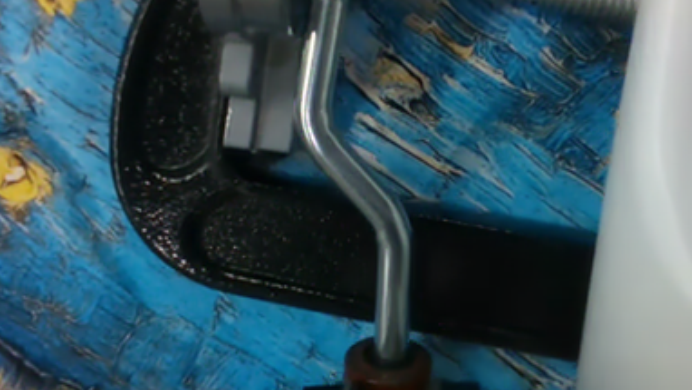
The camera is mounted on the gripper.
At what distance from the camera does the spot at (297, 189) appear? Approx. 0.279 m.
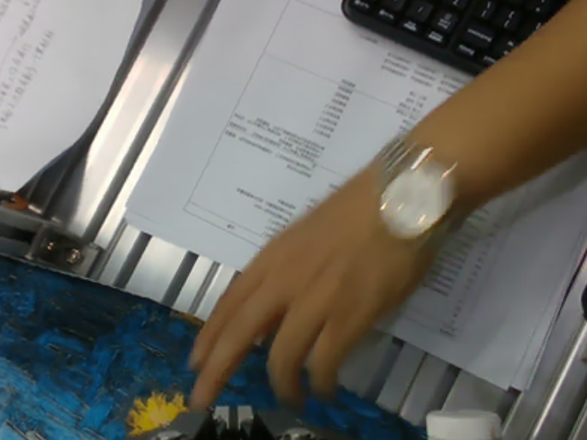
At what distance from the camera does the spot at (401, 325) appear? Approx. 0.471 m.
